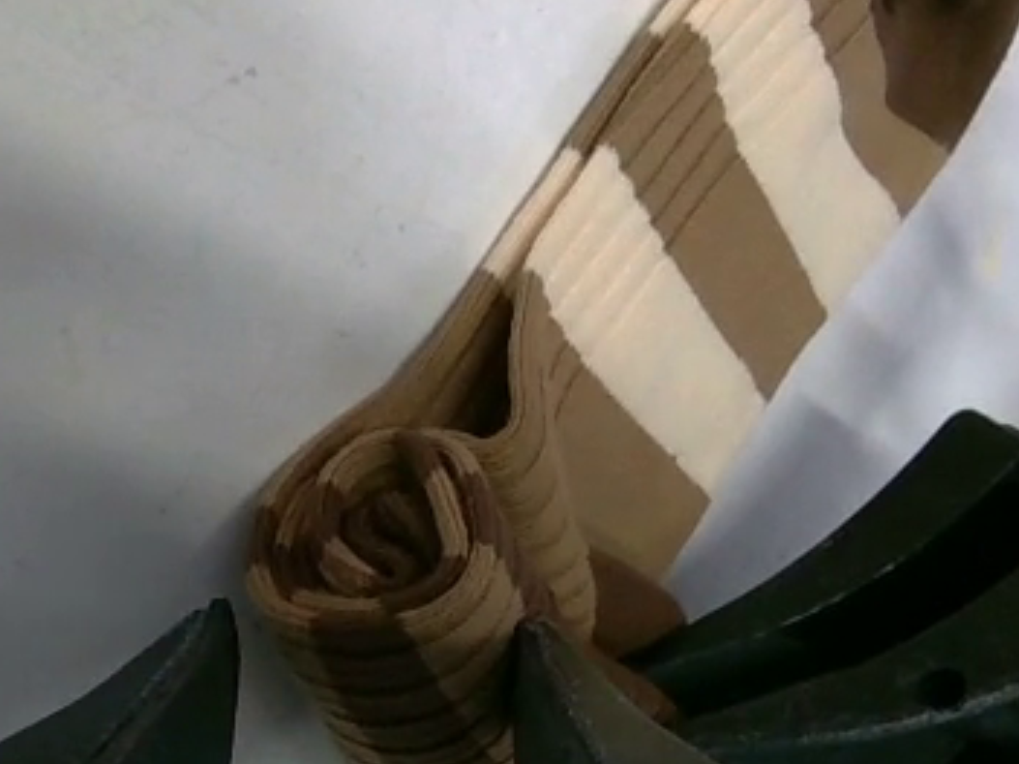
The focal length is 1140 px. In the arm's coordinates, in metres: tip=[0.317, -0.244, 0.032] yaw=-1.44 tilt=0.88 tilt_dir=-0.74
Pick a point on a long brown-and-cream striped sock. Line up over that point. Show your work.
Long brown-and-cream striped sock: at (532, 469)
Spot straight below the gripper: (371, 639)
Gap right in the picture: about 0.035 m
Gap up in the picture: about 0.015 m
Picture right, in the arm's axes = (cos(yaw), sin(yaw)) = (cos(-1.44), sin(-1.44)) = (0.130, -0.991)
Picture up, in the arm's axes = (-sin(yaw), cos(yaw)) = (0.991, 0.130)
Move = gap right * picture right + gap up * picture up = 0.035 * (0.130, -0.991) + 0.015 * (0.991, 0.130) = (0.019, -0.033) m
Goal = tip + move = (0.317, -0.244) + (0.019, -0.033) = (0.336, -0.277) m
Distance to move = sqrt(0.019^2 + (-0.033)^2) = 0.038 m
Already lined up (within 0.02 m)? 0.038 >= 0.02, so no
